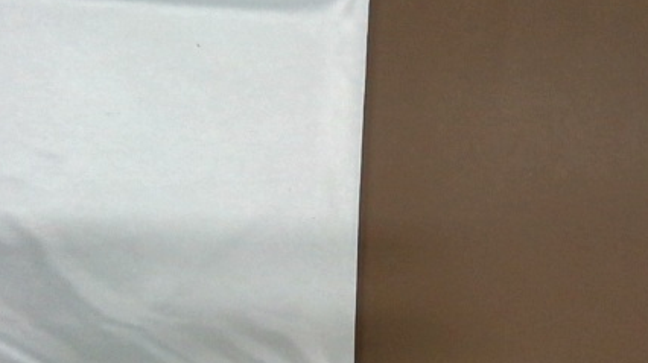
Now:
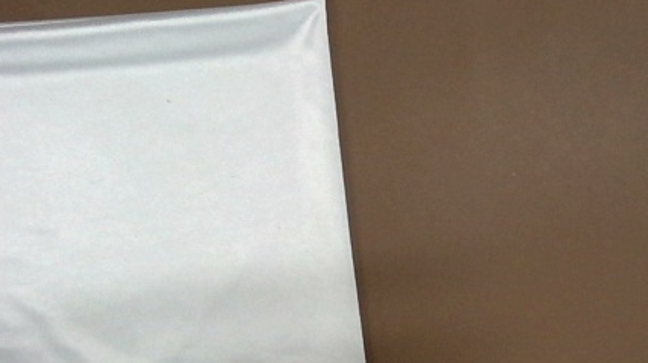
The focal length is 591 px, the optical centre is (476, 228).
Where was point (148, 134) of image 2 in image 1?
[172, 75]
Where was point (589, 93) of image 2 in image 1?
[617, 106]
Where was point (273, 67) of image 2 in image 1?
[308, 29]
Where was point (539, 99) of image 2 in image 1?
[567, 104]
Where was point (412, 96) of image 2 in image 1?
[443, 81]
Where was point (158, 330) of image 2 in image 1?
[153, 272]
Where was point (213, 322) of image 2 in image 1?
[209, 273]
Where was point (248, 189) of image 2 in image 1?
[265, 146]
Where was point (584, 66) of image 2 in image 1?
[617, 78]
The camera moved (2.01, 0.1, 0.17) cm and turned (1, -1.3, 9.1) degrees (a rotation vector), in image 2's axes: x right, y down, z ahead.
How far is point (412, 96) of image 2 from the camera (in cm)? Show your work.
Same point in image 1: (443, 81)
Lens distortion: small
Without the rotation = (443, 81) rotated by (-1, 1.3, -9.1) degrees = (435, 98)
Shift in x = 435 - 412 = 23 px
Pixels from centre = 435 - 476 = -41 px
Depth = (focal length · move right - pixels from centre · move ahead) / shift = (591 · 2.01 - (-41) · 0.17) / 23 = (1187.91 - (-6.97)) / 23 = 1194.88 / 23 = 52.0 cm
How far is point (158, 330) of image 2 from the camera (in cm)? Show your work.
Same point in image 1: (153, 272)
Lens distortion: small
Without the rotation = (153, 272) rotated by (-1, 1.3, -9.1) degrees = (181, 331)
Shift in x = 181 - 158 = 23 px
Pixels from centre = 181 - 476 = -295 px
Depth = (focal length · move right - pixels from centre · move ahead) / shift = (591 · 2.01 - (-295) · 0.17) / 23 = (1187.91 - (-50.15)) / 23 = 1238.06 / 23 = 53.8 cm
